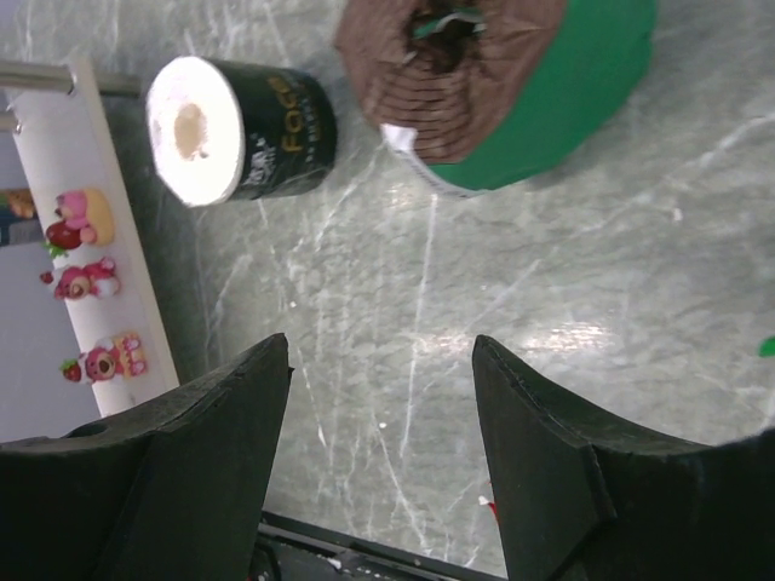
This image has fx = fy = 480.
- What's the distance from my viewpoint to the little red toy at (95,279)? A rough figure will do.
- 499 mm
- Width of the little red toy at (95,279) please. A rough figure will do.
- 33 mm
